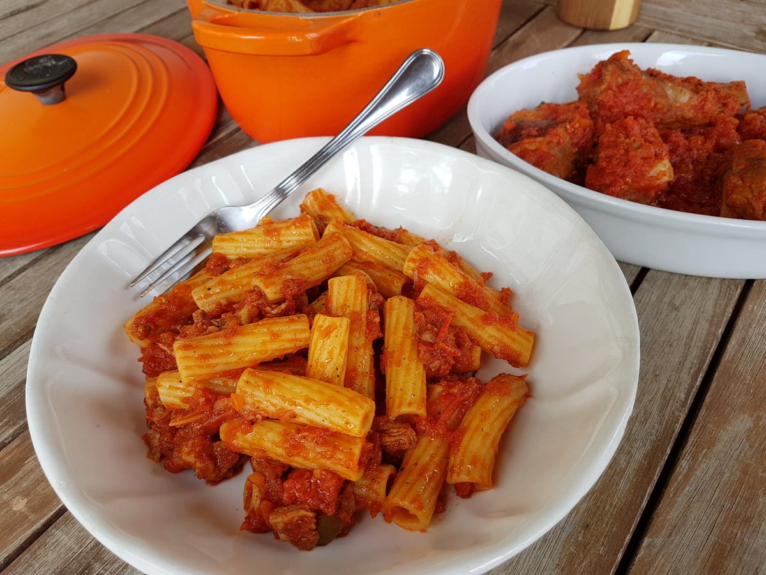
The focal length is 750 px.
**Checking: how far is the fork tine at (169, 253) from my camera right now?
a. 28.2 inches
b. 57.7 inches
c. 6.7 inches
d. 13.8 inches**
d

**How far off is the fork handle at (365, 120) from whoever took this picture?
a. 31.6 inches
b. 14.7 inches**
b

**How far from the fork tine at (169, 253) is the silver fork at (247, 216)?
a. 1.7 inches
b. 0.8 inches**
a

**Is it more than 20 inches from the camera to the silver fork?
a. No
b. Yes**
a

**In this picture, how far from the camera is the point at (346, 27)?
a. 13.8 inches
b. 25.1 inches
c. 7.6 inches
d. 45.5 inches**
a

**Camera distance of the tube pasta piece at (295, 445)?
a. 7.4 inches
b. 11.0 inches**
b

